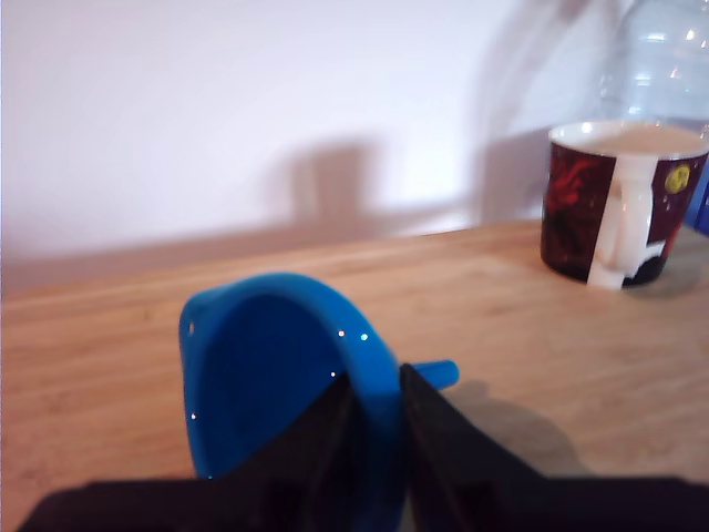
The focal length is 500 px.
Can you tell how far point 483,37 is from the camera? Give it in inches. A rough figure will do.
I'd say 18in.
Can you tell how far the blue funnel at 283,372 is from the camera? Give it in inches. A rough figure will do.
I'd say 6in.
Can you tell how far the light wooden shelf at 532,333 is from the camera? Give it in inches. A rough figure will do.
I'd say 10in.
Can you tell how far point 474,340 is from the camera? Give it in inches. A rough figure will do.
I'd say 10in.
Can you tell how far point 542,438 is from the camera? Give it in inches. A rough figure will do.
I'd say 8in.
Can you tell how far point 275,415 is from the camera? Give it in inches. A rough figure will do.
I'd say 6in.
